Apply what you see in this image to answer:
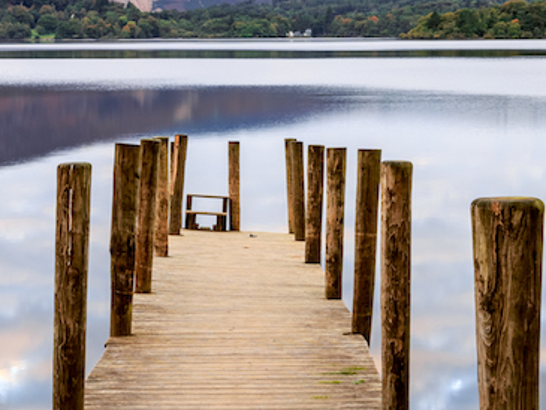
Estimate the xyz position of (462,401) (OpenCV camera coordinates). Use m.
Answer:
(1.97, 2.04, 10.69)

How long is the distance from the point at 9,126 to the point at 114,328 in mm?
32593

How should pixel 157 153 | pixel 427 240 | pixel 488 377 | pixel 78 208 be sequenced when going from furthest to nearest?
pixel 427 240 → pixel 157 153 → pixel 78 208 → pixel 488 377

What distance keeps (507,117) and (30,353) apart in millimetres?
35285

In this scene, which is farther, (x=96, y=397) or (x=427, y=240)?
(x=427, y=240)

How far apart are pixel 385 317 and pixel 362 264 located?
7.19ft

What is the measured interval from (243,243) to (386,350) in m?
8.67

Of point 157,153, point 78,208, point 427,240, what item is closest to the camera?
point 78,208

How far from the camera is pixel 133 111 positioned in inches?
1839

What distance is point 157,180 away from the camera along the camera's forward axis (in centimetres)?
1356

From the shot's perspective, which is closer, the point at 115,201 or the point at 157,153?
the point at 115,201

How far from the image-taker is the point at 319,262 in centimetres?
1442

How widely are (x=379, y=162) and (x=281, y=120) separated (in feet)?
108

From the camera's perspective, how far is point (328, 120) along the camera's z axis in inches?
1634

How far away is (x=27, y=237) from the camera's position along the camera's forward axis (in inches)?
793

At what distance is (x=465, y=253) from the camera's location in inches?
731

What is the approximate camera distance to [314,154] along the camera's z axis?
15346mm

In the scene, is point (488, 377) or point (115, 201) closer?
point (488, 377)

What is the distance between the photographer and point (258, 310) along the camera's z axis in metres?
11.4

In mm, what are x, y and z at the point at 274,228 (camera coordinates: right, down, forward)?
(24, 489, 21410)

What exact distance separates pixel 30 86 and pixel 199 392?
57.8m

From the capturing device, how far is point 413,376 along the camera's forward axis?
37.9 ft

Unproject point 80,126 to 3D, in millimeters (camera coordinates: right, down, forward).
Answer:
(-7771, -3144, 41422)
